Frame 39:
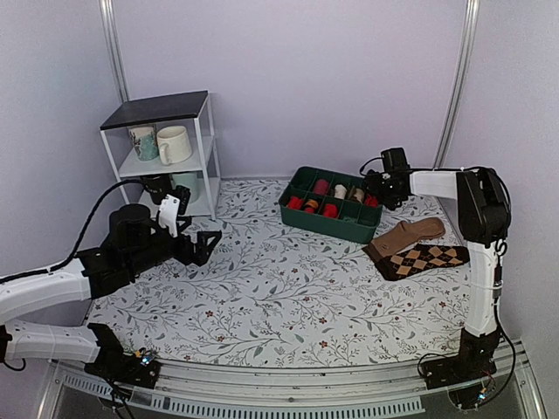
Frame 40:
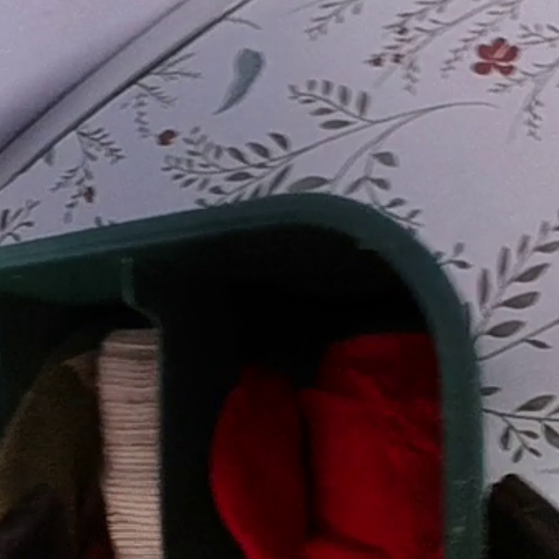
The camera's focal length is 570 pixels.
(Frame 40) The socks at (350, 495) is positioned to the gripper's right.
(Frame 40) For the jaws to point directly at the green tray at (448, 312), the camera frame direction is up.
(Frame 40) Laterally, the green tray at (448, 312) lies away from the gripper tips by 2 centimeters right.
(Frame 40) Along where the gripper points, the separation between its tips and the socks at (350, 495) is 1 centimeter.
